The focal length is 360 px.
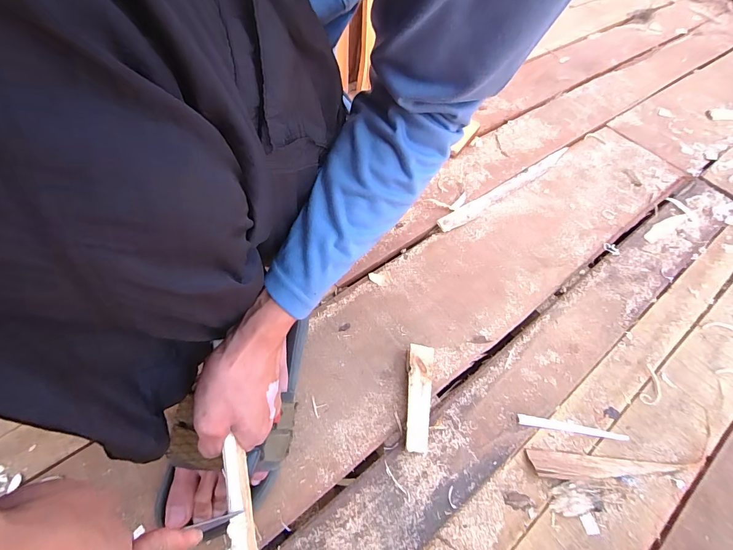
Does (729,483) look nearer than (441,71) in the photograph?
No

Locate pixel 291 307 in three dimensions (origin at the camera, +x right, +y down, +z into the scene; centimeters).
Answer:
(-5.8, 2.5, 27.9)

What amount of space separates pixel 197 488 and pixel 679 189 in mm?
894

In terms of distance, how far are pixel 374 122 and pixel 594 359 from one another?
0.42 m

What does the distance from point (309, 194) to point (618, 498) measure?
449 mm

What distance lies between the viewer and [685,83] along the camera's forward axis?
36.97 inches

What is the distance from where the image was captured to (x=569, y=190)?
0.65 metres

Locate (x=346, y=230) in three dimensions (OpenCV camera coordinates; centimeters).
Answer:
(-1.6, -3.5, 27.9)

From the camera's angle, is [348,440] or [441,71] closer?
[441,71]

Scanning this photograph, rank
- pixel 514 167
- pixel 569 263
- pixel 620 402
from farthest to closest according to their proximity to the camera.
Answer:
1. pixel 514 167
2. pixel 569 263
3. pixel 620 402

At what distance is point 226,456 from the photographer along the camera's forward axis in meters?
0.29

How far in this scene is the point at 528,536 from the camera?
36.9 cm

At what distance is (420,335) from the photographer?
0.48 m

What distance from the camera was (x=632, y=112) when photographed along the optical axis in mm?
796

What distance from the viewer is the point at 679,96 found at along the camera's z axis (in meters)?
0.91

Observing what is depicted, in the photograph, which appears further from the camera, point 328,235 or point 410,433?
point 410,433

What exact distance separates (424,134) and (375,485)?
348mm

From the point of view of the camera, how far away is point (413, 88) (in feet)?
0.77

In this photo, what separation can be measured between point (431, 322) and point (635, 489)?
0.927ft

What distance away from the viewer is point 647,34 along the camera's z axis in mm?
1043

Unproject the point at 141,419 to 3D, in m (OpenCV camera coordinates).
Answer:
(-0.161, 0.103, 0.258)

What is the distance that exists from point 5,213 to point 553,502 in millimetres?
484

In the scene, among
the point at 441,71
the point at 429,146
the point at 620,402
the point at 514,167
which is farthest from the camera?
the point at 514,167
